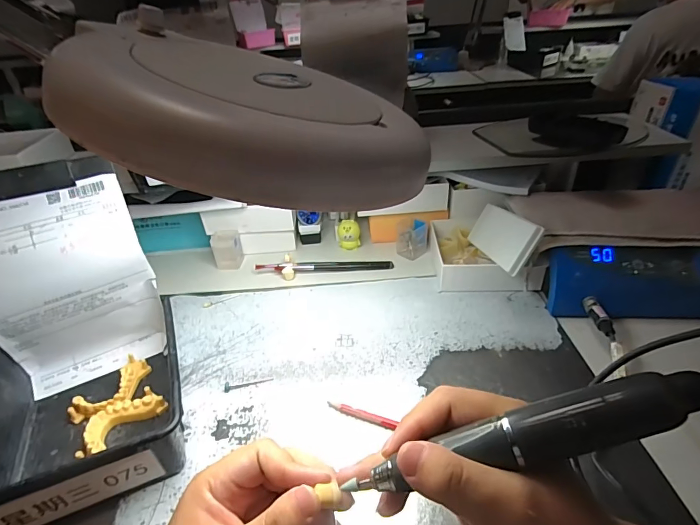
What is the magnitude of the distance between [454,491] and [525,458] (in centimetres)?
3.9

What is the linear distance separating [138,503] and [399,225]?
0.453 metres

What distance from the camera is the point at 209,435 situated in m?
0.365

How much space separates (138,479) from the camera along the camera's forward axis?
1.041 feet

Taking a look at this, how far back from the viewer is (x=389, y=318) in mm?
476

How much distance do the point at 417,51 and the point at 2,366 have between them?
75.90 inches

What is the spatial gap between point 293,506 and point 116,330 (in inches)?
12.60

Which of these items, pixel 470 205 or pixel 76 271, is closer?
pixel 76 271

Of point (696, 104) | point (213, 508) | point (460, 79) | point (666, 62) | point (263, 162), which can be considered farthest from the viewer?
point (460, 79)

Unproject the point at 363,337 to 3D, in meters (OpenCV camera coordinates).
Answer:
(0.016, 0.085, 0.452)

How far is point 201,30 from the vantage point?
1.837 ft

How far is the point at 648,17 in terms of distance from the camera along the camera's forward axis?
4.185 ft

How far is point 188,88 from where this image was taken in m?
0.187

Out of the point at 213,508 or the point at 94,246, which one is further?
the point at 94,246

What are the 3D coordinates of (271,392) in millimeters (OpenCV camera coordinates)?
(-79, 130, 400)

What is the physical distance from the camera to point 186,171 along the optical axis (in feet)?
0.558

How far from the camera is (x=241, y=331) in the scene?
0.475 meters

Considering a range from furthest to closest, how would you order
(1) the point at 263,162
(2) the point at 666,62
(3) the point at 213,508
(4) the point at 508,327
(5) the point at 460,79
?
(5) the point at 460,79 > (2) the point at 666,62 > (4) the point at 508,327 > (3) the point at 213,508 > (1) the point at 263,162

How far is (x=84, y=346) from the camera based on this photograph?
426mm

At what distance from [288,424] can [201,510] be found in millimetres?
147

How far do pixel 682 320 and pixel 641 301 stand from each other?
4.6 cm

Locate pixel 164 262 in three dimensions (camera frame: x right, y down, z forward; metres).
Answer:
(-0.267, 0.000, 0.576)

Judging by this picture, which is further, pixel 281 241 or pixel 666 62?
pixel 666 62
